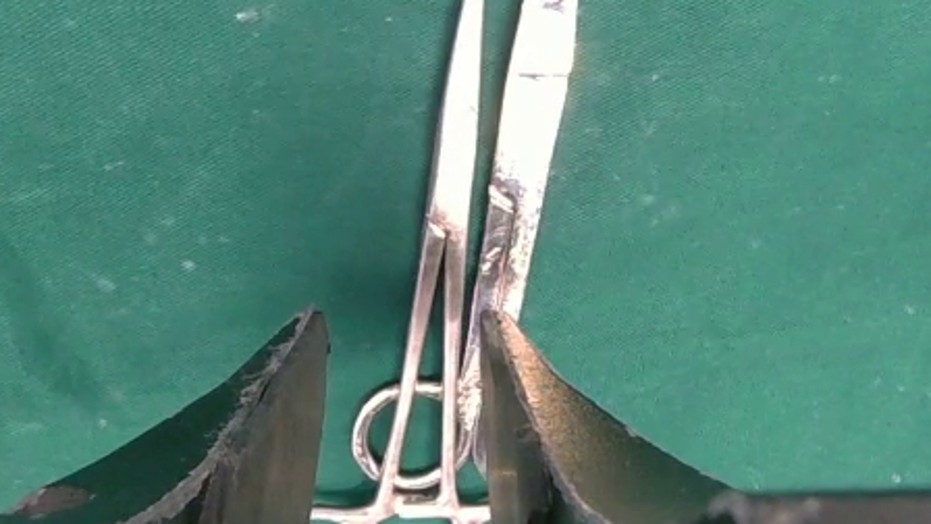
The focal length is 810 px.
the steel scissors at (545, 36) left-right offset from the gripper axis (cm): right 2.6
the steel scissors at (545, 36) along-axis offset from the fingertips (cm): 3.8
